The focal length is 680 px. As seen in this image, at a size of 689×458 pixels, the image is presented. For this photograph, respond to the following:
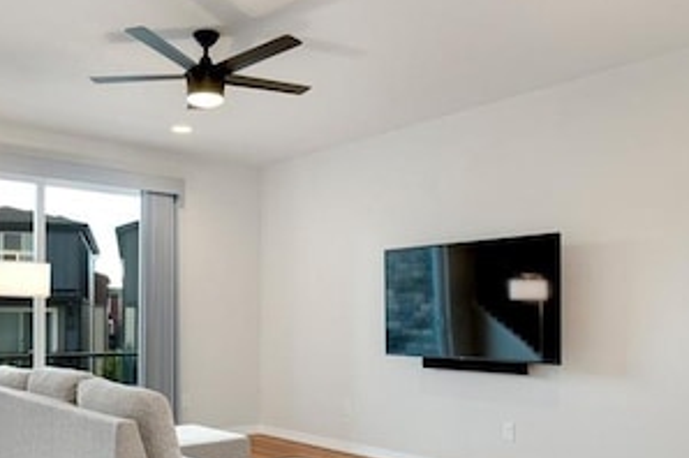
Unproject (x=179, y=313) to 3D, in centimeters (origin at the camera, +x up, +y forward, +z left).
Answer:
(-80, 611, 156)

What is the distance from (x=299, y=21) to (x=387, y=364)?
2977mm

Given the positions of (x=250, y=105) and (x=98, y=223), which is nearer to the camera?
(x=250, y=105)

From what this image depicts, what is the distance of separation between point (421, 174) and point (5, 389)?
11.8ft

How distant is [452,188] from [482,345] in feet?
4.14

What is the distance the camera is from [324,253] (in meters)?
6.28

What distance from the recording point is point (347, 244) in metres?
6.07

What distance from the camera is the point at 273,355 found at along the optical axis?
6.64 meters

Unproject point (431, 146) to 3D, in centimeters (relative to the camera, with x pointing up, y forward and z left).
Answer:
(61, 555, -64)

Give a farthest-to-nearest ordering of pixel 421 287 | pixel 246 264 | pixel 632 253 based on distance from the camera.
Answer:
pixel 246 264 → pixel 421 287 → pixel 632 253

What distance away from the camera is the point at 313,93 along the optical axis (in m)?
4.81

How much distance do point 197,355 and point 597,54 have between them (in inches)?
161

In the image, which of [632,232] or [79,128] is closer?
[632,232]

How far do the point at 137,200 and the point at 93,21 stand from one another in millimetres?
2820

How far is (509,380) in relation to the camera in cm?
483

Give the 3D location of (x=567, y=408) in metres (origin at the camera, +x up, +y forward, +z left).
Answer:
(-1.19, 4.52, -1.43)

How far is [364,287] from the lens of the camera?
5899mm

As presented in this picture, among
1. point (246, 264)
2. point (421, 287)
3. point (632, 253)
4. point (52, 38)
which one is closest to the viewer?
point (52, 38)

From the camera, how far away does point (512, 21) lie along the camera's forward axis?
150 inches

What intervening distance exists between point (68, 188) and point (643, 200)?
4.37m

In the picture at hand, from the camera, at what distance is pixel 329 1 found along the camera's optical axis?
346 centimetres

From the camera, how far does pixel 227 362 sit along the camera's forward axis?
21.3ft

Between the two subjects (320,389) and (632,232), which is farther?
(320,389)
